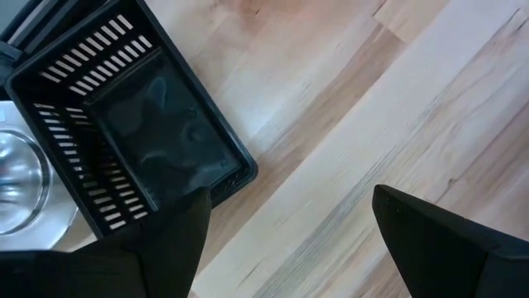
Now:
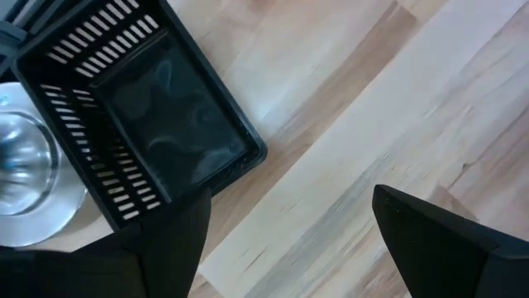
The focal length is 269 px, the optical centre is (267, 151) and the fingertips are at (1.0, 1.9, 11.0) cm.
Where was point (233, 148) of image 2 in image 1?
[225, 165]
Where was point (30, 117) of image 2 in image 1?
[22, 135]
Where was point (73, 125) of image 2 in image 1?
[66, 143]
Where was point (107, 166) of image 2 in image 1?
[98, 184]
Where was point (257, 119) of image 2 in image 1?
[249, 135]
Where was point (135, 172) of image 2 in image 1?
[128, 189]
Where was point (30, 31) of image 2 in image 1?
[26, 50]
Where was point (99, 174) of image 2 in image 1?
[91, 192]
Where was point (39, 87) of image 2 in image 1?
[32, 106]
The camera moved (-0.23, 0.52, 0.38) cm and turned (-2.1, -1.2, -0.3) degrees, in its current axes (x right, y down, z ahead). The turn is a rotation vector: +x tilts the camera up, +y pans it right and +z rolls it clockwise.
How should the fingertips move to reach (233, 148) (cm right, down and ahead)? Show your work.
Match in image 1: (225, 165)
Lens distortion: small
With the camera's turn undone = (225, 165) rotated by (2.1, 1.2, 0.3) degrees = (231, 155)
Parallax in y = 155 − 148 = 7 px, too small to triangulate
Depth by eye ≈ 21.9 cm
Right of the camera = (x − centre x) × depth ÷ focal length = (233 − 267) × 21.9 ÷ 269 = -2.8 cm
Down from the camera = (y − centre y) × depth ÷ focal length = (148 − 151) × 21.9 ÷ 269 = -0.2 cm
Offset = (right, down, depth) − fingertips = (-2.8, -0.2, 21.9) − (1.0, 1.9, 11.0) = (-3.8, -2.1, 10.9) cm
Between the fingers? no
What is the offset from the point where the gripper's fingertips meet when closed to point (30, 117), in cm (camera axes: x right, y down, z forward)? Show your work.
Match in image 1: (22, 135)
Lens distortion: small
With the camera's turn undone = (22, 135) rotated by (2.1, 1.2, 0.3) degrees = (32, 124)
Parallax in y = 124 − 117 = 7 px, too small to triangulate
Depth by eye ≈ 20.0 cm
Right of the camera ≈ -17.8 cm
Down from the camera ≈ -2.6 cm
Offset = (right, down, depth) − fingertips = (-17.8, -2.6, 20.0) − (1.0, 1.9, 11.0) = (-18.8, -4.5, 9.0) cm
Between the fingers? no
